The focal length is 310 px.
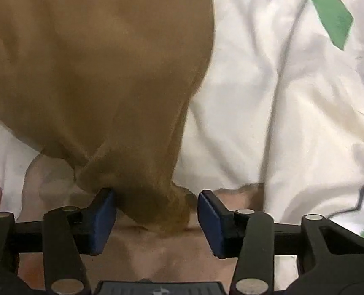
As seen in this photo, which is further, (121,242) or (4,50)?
(4,50)

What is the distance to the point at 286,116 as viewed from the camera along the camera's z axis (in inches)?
7.41

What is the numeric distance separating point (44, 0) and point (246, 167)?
0.707 feet

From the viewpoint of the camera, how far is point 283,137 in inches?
7.25

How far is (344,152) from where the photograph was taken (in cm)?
18.4

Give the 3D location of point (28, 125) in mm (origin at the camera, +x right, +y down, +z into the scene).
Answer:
(-104, -14, 195)

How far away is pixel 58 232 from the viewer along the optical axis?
7.8 centimetres

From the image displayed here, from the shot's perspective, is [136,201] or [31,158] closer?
[136,201]

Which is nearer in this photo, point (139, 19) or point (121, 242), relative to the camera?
point (121, 242)

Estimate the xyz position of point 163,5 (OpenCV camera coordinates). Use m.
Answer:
(-0.013, -0.112, 0.229)

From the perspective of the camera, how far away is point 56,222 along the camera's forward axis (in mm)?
84

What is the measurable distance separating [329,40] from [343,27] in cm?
2.7

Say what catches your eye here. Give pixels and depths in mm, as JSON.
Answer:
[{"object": "white cartoon-patterned bedsheet", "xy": [284, 55], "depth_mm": 214}]

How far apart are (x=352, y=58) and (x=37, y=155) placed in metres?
0.248

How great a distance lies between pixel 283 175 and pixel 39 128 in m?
0.157

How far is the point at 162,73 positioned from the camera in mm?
203

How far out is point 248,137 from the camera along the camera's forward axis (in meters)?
0.194

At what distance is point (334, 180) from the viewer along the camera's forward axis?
0.177m
